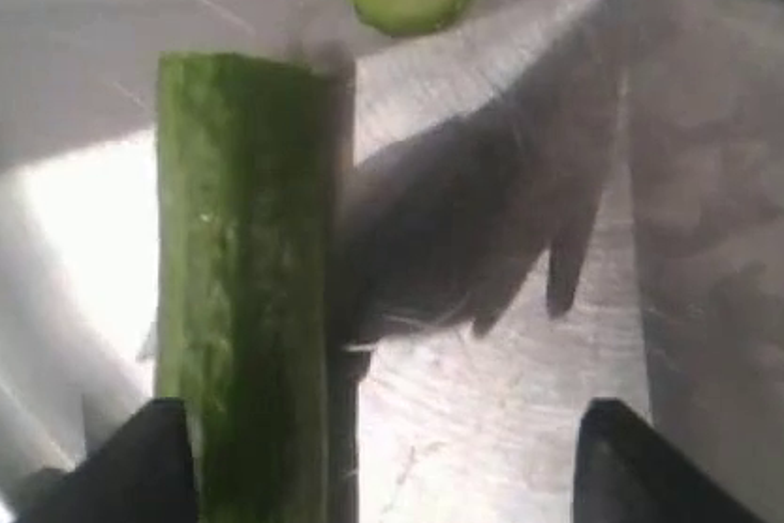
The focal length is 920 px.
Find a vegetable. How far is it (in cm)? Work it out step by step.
Location: (245, 121)
Opposite edges: (156, 383), (324, 384)
Size in the image = sqrt((324 - 156)^2 + (384 - 383)^2) = 168 px
Physical size: about 2.3 cm
Distance from the camera = focal length * physical size / size in the image = 920 * 2.3 / 168 = 12.6 cm
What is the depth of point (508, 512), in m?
0.157
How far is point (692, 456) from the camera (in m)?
0.151
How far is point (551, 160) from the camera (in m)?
0.150
